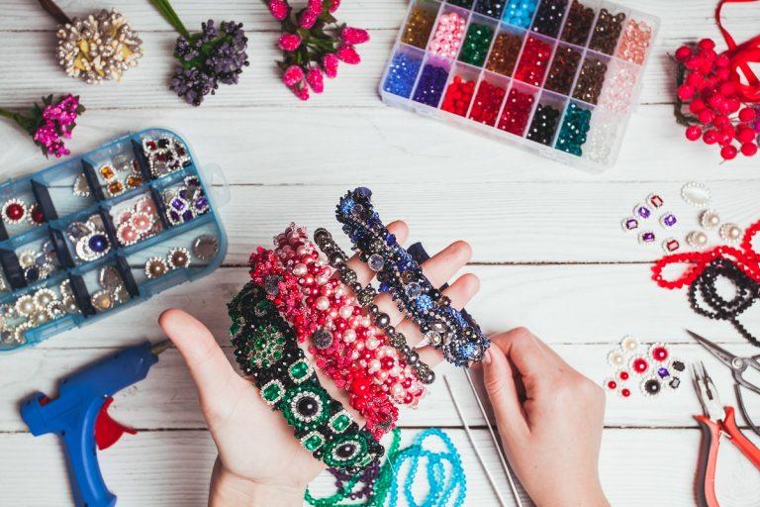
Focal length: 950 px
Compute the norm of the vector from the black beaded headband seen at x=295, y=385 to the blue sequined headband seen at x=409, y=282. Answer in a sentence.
A string stretched from the black beaded headband seen at x=295, y=385 to the blue sequined headband seen at x=409, y=282 would measure 8.7 cm.
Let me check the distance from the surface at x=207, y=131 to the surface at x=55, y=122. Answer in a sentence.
The direct distance between the surface at x=207, y=131 and the surface at x=55, y=122 works out to 9.8 cm.
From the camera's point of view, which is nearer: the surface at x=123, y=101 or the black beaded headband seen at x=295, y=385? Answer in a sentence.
Checking the surface at x=123, y=101 against the black beaded headband seen at x=295, y=385, the one with less depth is the black beaded headband seen at x=295, y=385.
